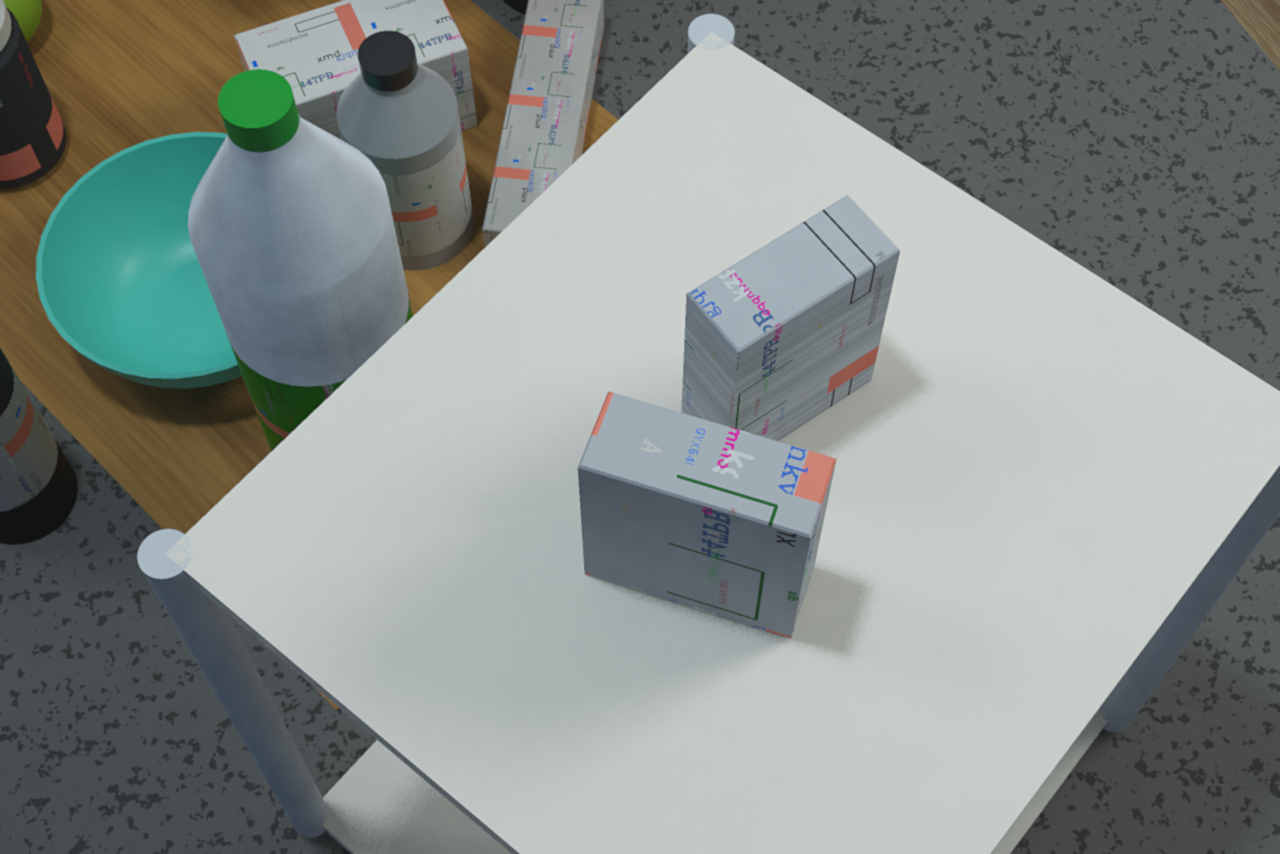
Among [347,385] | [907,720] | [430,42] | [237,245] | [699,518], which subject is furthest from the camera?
[430,42]

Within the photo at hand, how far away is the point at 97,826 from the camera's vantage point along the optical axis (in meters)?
0.902

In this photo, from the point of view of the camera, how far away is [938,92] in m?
1.123

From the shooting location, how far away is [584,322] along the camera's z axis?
2.193 feet

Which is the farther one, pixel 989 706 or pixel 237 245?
pixel 237 245

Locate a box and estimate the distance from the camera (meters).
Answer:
(789, 325), 0.572 meters

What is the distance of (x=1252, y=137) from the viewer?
43.57 inches

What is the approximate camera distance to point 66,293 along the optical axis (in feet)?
3.304

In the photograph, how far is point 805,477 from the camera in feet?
1.794

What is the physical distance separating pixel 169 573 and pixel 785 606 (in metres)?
0.211

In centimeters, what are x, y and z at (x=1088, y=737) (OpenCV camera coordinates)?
(22.6, 15.6, 91.3)

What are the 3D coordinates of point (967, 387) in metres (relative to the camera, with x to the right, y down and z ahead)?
(0.118, -0.014, 0.655)

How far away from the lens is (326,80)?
103.4cm

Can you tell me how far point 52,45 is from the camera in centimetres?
114.0

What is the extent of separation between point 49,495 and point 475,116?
13.43 inches

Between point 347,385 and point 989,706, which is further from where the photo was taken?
point 347,385

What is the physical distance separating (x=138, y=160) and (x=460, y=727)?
0.554m

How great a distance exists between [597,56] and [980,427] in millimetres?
553
